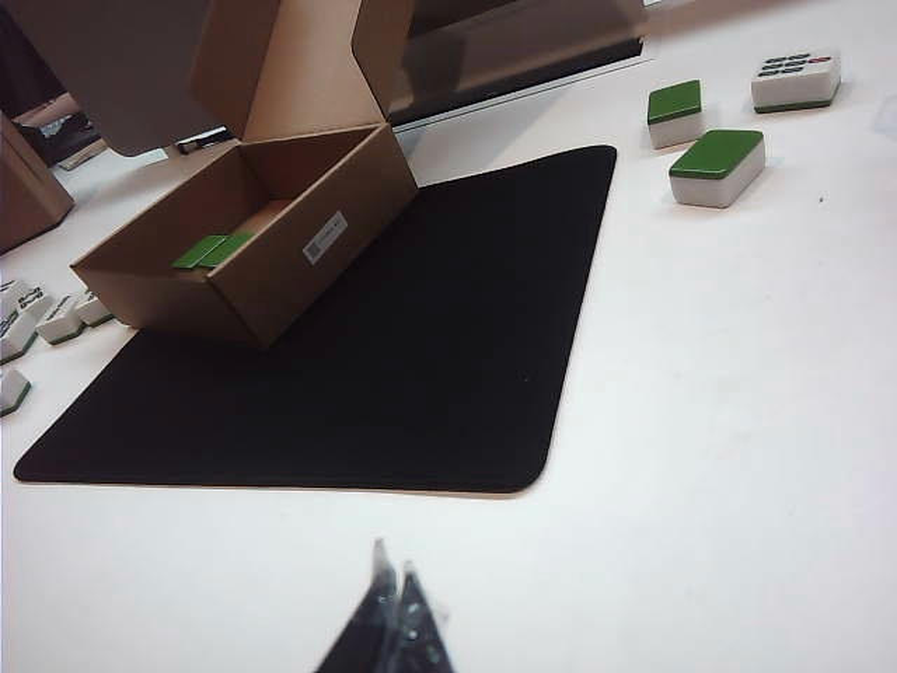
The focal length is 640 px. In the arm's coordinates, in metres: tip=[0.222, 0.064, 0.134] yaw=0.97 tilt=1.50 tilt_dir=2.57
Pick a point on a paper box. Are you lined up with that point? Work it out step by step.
Paper box: pixel (266, 233)
Going straight down, the gripper lands: below the picture
Offset right in the picture ≈ -0.142 m
Offset up in the picture ≈ 0.301 m
Picture right, in the arm's axes = (cos(yaw), sin(yaw)) = (cos(0.97), sin(0.97)) = (0.565, 0.825)
Picture up, in the arm's axes = (-sin(yaw), cos(yaw)) = (-0.825, 0.565)
Move = offset right × picture right + offset up × picture up = -0.142 × (0.565, 0.825) + 0.301 × (-0.825, 0.565) = (-0.329, 0.053) m
New position = tip + move = (0.222, 0.064) + (-0.329, 0.053) = (-0.107, 0.117) m
Distance to move = √((-0.329)² + 0.053²) = 0.333 m
Lined up (within 0.02 m)? 0.333 ≥ 0.02, so no
